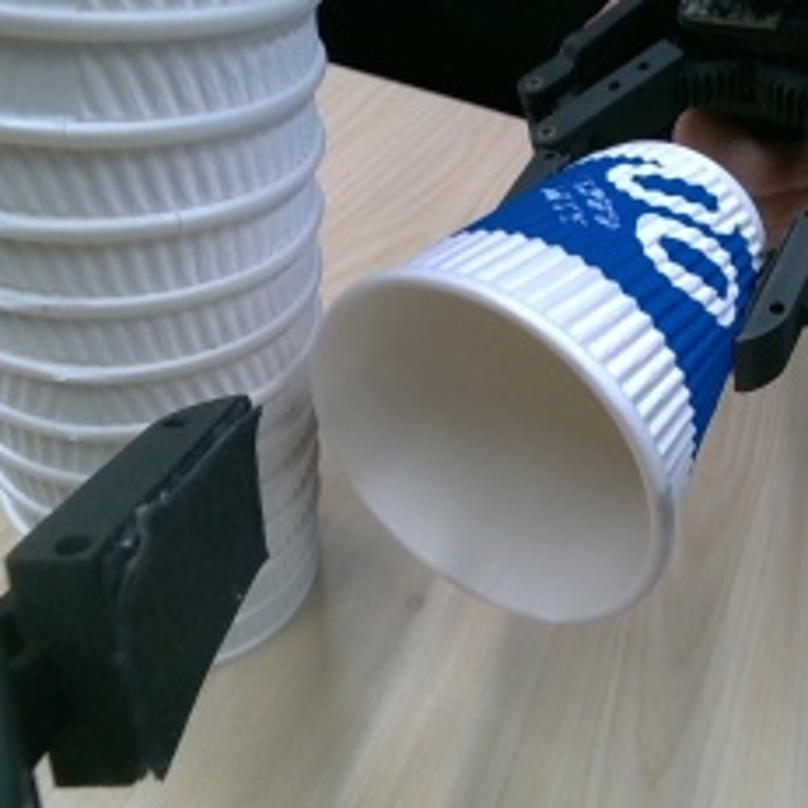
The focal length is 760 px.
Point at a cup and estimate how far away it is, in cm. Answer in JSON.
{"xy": [522, 358], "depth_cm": 12.7}
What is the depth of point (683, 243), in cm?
14.5
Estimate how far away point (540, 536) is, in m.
0.145
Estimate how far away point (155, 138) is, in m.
0.113
